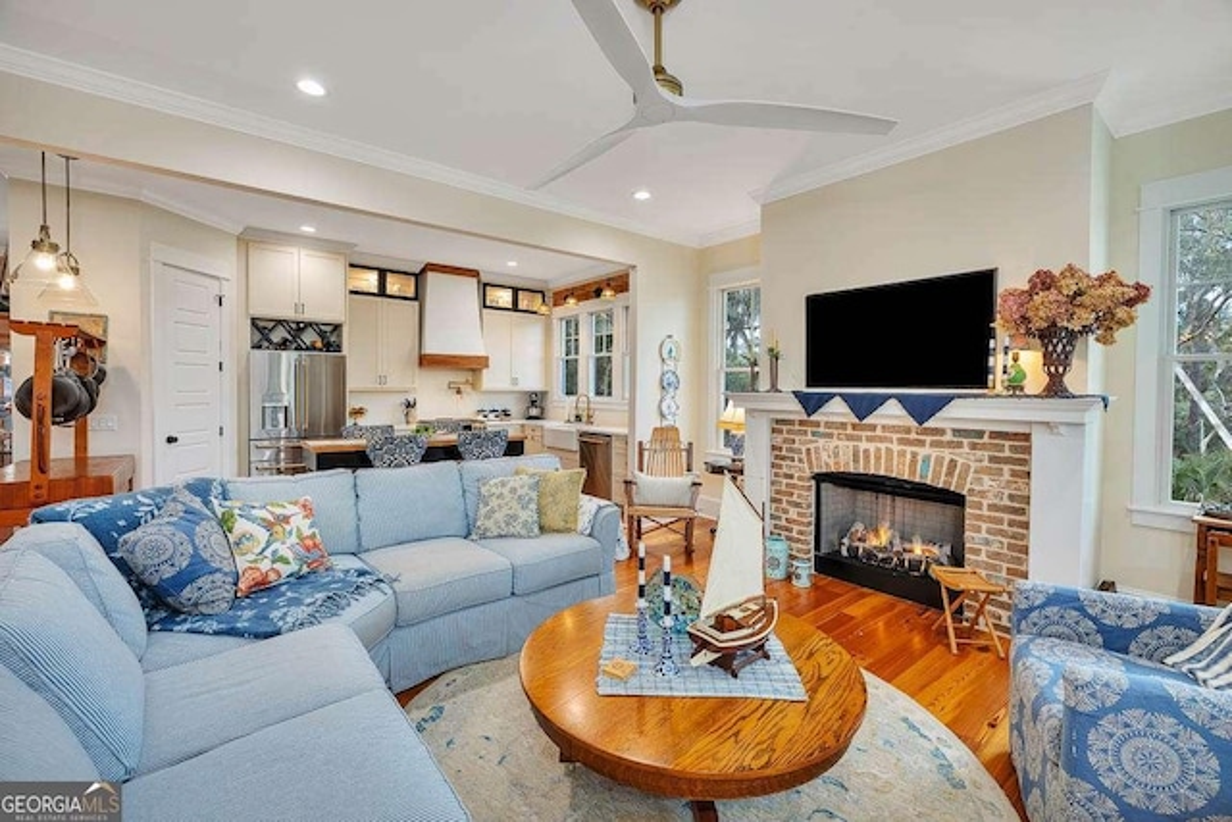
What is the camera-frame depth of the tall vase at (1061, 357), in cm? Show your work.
Opposite edges: (1060, 327), (1050, 397)
Actual size across the view ≈ 35.6 cm
Size in the image = sqrt((1060 - 1050)^2 + (397 - 327)^2) = 71 px
Focal length ≈ 550 px
Distance from the camera = focal length * actual size / size in the image = 550 * 35.6 / 71 = 275.8 cm
